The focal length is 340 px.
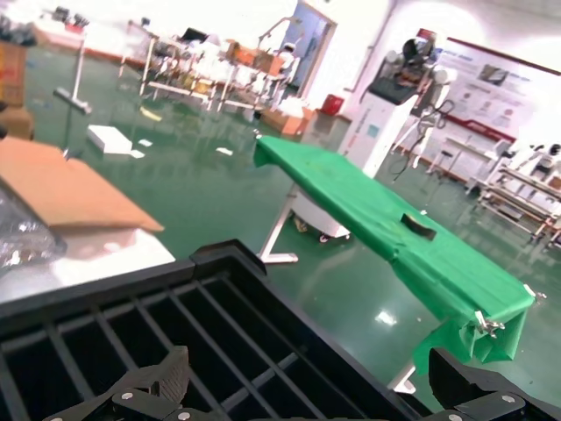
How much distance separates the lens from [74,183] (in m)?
0.68

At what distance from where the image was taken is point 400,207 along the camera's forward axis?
1.52 m

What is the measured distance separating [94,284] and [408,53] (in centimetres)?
255.7

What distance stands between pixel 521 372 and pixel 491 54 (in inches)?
217.18

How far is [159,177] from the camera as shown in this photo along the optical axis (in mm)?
2460

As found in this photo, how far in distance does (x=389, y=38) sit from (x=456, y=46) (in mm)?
1358

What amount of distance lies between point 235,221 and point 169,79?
3.23m

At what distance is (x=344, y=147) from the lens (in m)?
2.49

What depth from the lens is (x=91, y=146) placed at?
2487mm

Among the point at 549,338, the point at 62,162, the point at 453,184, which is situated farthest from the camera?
the point at 453,184

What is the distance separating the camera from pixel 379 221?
4.097 feet

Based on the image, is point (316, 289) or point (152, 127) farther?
point (152, 127)

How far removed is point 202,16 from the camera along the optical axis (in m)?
4.94

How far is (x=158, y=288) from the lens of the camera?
14.94 inches

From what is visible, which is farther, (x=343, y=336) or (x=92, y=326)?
(x=343, y=336)

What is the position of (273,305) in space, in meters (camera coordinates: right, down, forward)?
(-0.011, 0.112, 0.416)

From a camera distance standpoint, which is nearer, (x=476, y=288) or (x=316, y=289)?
(x=476, y=288)

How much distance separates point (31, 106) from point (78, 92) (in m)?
0.71

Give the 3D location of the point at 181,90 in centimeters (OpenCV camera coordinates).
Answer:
(-131.8, -158.3, 444.7)

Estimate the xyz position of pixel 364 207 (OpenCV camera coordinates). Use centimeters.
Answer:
(31.6, -2.0, 132.9)

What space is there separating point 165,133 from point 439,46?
2415mm

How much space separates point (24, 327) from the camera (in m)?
0.28

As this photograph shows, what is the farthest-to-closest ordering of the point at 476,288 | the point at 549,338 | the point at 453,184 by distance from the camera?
1. the point at 453,184
2. the point at 549,338
3. the point at 476,288
